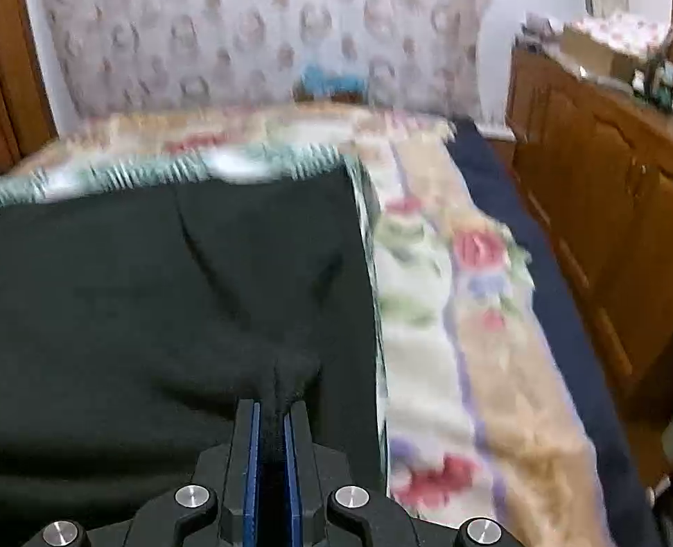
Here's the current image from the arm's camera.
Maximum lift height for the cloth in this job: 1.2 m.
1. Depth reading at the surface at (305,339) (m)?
About 0.2 m.
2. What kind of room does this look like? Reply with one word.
Bedroom
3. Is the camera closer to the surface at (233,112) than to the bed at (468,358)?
No.
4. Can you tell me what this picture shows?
A gripper is holding a dark cloth that is spread over a floral-patterned cover on a bed, with wooden cabinets along the right side.
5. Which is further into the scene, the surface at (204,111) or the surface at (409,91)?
The surface at (409,91).
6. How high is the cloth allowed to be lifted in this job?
The cloth may be lifted up to 1.2 m.
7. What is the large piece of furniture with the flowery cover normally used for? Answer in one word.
Sleeping
